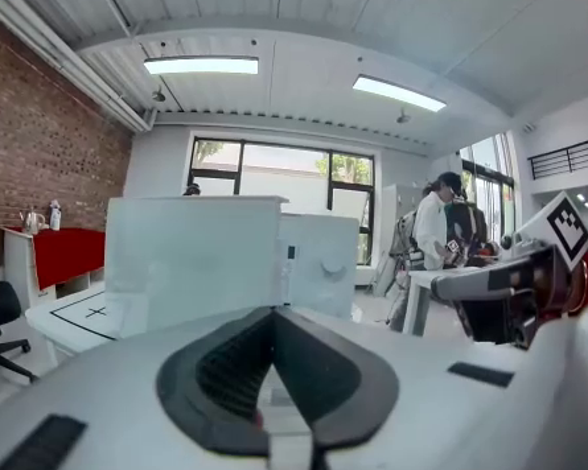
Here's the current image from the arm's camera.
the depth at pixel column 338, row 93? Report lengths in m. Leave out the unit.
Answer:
2.33
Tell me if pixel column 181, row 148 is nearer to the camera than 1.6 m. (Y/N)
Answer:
N.
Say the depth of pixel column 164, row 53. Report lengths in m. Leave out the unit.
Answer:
1.41
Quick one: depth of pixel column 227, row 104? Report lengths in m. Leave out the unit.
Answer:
2.61
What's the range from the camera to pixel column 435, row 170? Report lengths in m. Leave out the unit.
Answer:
3.84
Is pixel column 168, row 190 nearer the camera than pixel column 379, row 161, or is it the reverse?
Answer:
pixel column 168, row 190
